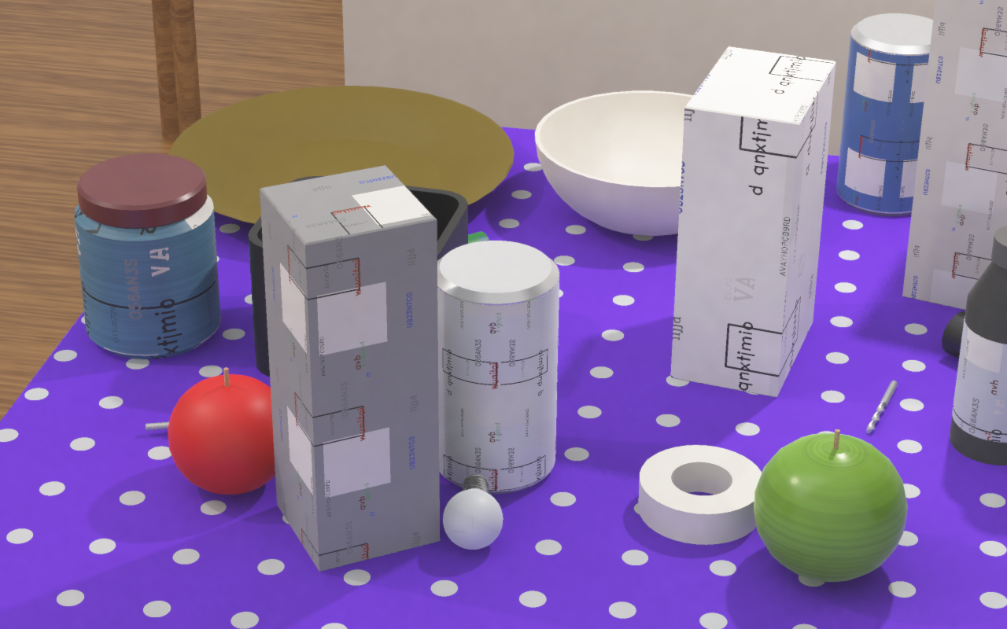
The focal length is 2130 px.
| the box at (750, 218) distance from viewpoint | 117cm |
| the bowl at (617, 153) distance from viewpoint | 147cm |
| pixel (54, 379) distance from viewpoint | 123cm |
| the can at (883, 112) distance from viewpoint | 139cm |
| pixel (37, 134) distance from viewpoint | 302cm |
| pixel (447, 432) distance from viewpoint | 112cm |
